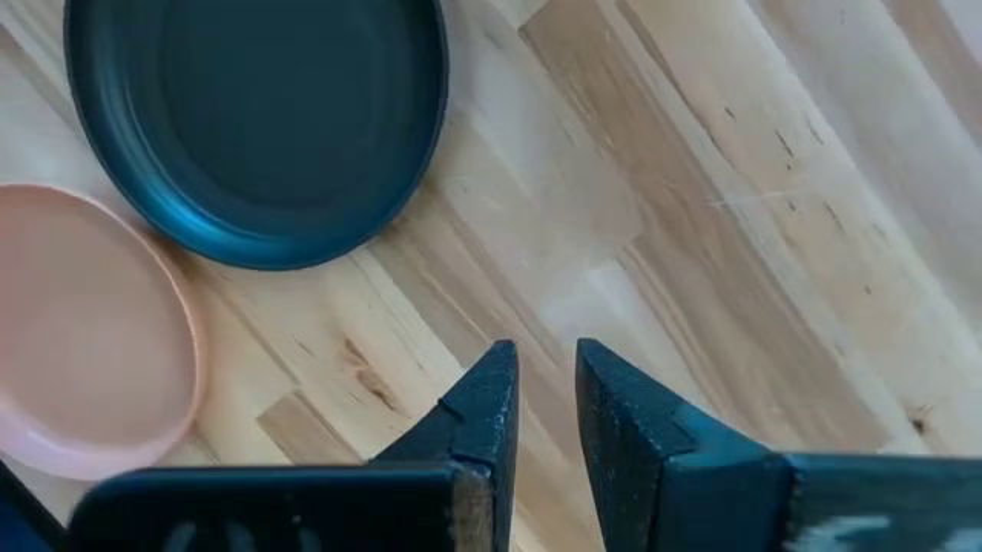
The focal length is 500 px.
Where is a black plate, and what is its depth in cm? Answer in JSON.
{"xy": [253, 123], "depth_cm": 26.7}
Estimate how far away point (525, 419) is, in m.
0.289
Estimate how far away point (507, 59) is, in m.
0.248
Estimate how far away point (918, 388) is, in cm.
25.8
